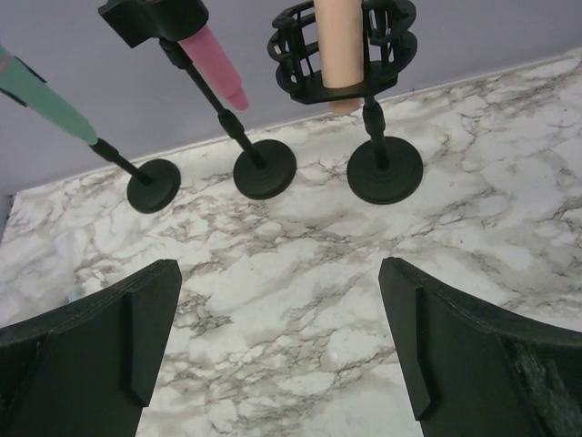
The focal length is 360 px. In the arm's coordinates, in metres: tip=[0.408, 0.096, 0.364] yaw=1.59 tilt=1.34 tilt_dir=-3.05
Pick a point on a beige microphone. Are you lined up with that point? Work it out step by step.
Beige microphone: pixel (338, 17)
Where the gripper would land if it went straight down: (375, 352)
Offset right in the image ≈ 0.033 m (as if seen from straight overhead; perspective puts the point's pixel left of the landing spot)
Offset up in the image ≈ 0.175 m
Image right, in the arm's axes = (cos(yaw), sin(yaw)) = (cos(1.59), sin(1.59)) = (-0.019, 1.000)
Image up, in the arm's axes = (-sin(yaw), cos(yaw)) = (-1.000, -0.019)
Move = offset right · image right + offset up · image up = 0.033 · (-0.019, 1.000) + 0.175 · (-1.000, -0.019) = (-0.176, 0.030) m
Goal = tip + move = (0.408, 0.096) + (-0.176, 0.030) = (0.232, 0.126) m
Length of the move = √((-0.176)² + 0.030²) = 0.179 m
Lined up (within 0.02 m)? 0.179 ≥ 0.02, so no
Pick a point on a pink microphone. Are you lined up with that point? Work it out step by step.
Pink microphone: pixel (205, 50)
Where the gripper would land if it went straight down: (375, 352)
Offset right in the image ≈ -0.103 m
Offset up in the image ≈ 0.256 m
Image right, in the arm's axes = (cos(yaw), sin(yaw)) = (cos(1.59), sin(1.59)) = (-0.019, 1.000)
Image up, in the arm's axes = (-sin(yaw), cos(yaw)) = (-1.000, -0.019)
Move = offset right · image right + offset up · image up = -0.103 · (-0.019, 1.000) + 0.256 · (-1.000, -0.019) = (-0.254, -0.108) m
Goal = tip + move = (0.408, 0.096) + (-0.254, -0.108) = (0.154, -0.012) m
Length of the move = √((-0.254)² + (-0.108)²) = 0.276 m
Lined up (within 0.02 m)? 0.276 ≥ 0.02, so no
